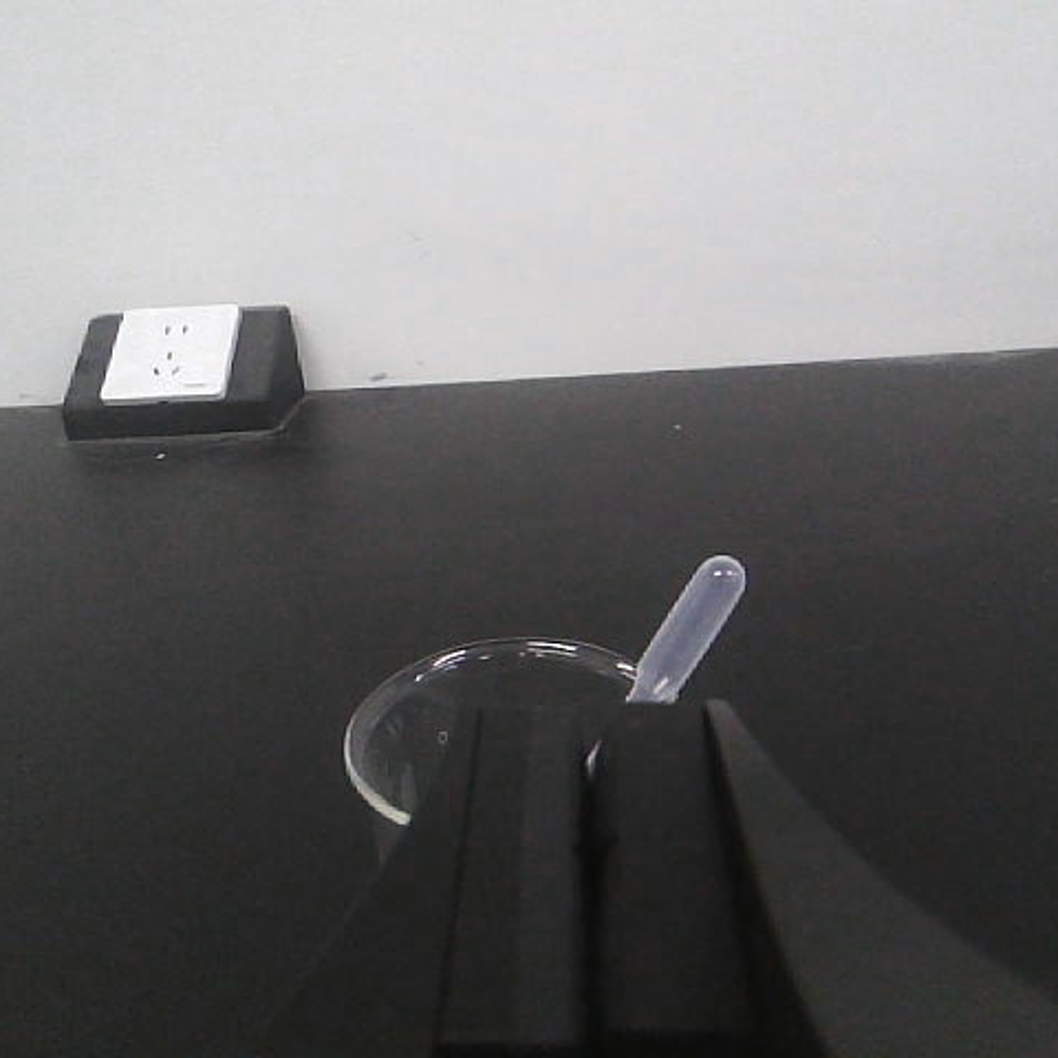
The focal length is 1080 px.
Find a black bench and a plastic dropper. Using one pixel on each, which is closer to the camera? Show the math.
Black bench: pixel (986, 574), depth ≈ 50.4 cm
Plastic dropper: pixel (684, 627), depth ≈ 23.8 cm
Comparison: 23.8 < 50.4
Answer: plastic dropper
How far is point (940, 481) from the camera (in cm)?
60.7
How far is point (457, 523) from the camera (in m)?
0.595
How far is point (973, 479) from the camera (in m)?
0.608
